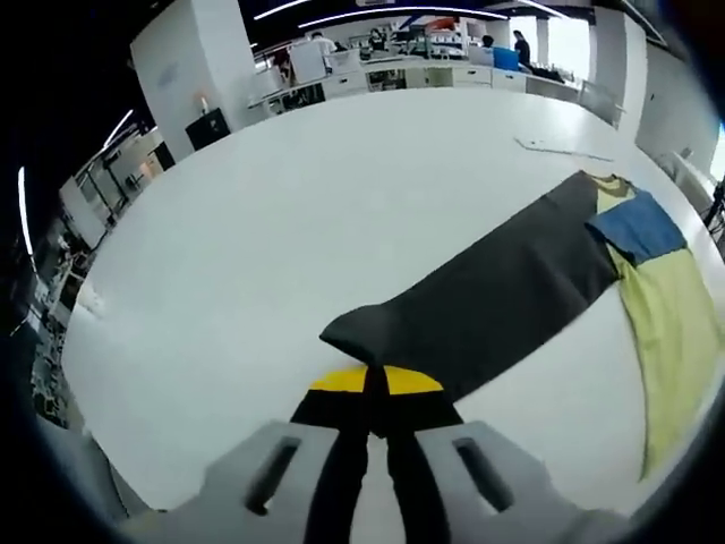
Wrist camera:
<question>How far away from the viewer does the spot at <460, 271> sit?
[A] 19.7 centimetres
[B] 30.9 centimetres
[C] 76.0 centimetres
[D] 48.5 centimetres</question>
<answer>A</answer>
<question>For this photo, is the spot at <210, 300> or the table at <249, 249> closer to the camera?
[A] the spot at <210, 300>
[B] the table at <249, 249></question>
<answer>A</answer>
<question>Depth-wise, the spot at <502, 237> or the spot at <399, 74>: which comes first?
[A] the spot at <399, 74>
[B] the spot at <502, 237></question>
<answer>B</answer>
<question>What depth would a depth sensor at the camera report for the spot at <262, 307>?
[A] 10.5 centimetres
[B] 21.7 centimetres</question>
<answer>B</answer>
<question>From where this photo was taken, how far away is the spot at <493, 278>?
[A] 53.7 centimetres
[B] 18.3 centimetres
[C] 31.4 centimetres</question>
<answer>B</answer>
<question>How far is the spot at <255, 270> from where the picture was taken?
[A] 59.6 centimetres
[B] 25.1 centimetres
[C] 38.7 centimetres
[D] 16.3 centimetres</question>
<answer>B</answer>
